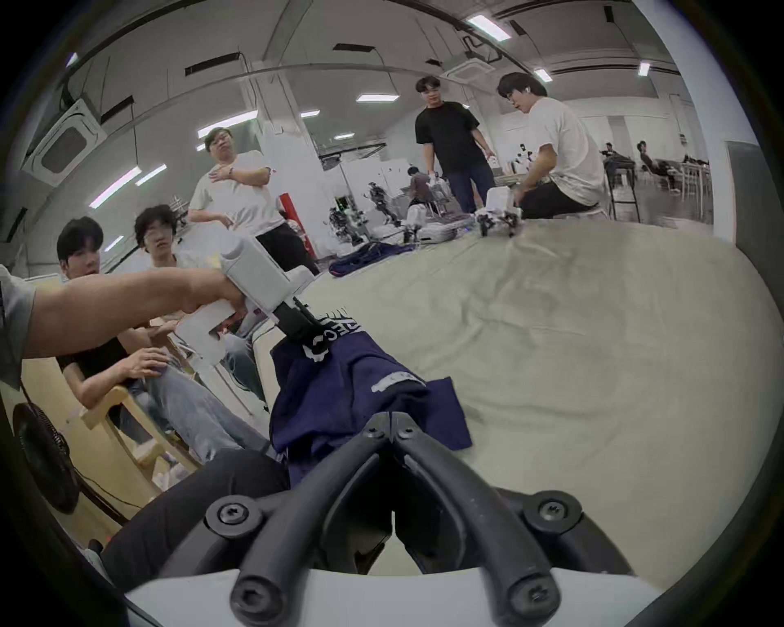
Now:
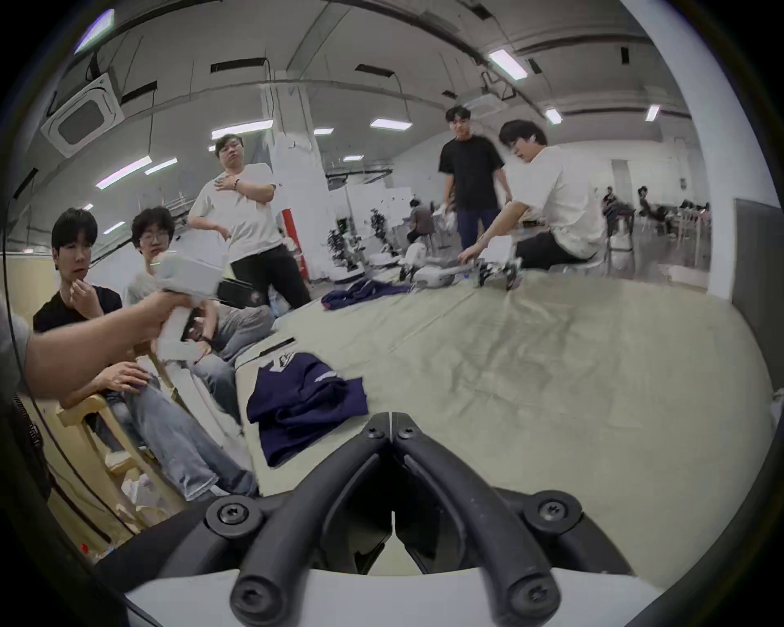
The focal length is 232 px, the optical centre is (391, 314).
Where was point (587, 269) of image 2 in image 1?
[590, 215]
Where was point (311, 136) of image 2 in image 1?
[298, 120]
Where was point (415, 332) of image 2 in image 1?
[422, 281]
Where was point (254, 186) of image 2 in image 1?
[249, 171]
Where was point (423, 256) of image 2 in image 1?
[424, 216]
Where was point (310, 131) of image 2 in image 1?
[296, 115]
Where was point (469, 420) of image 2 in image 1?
[481, 346]
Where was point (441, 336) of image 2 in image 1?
[447, 280]
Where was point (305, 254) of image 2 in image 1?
[309, 235]
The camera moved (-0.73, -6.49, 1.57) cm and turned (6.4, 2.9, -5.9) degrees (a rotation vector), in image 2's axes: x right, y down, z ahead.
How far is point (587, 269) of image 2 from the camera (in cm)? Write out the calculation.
Same point in image 1: (590, 215)
Lens distortion: too large to triangulate
Estimated depth ≈ 87.1 cm
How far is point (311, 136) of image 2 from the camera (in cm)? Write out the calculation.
Same point in image 1: (298, 120)
Lens distortion: too large to triangulate
Estimated depth ≈ 384.7 cm
